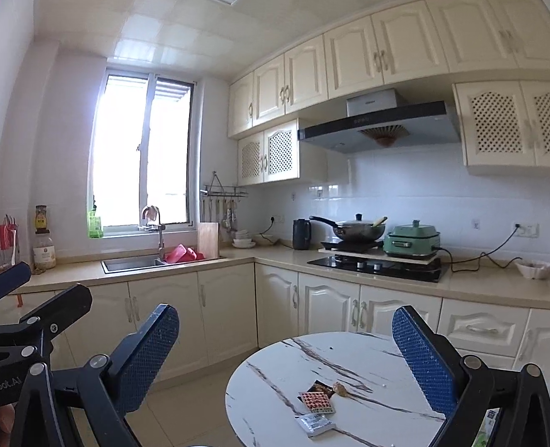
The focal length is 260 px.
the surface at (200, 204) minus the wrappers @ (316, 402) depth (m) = 1.77
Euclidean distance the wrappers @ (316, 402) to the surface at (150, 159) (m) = 2.18
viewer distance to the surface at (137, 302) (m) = 1.26
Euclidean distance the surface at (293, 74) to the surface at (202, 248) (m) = 1.49
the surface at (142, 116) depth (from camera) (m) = 1.93
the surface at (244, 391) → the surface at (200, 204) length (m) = 1.89
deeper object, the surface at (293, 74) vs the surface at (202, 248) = surface at (202, 248)
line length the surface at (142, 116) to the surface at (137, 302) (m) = 1.61
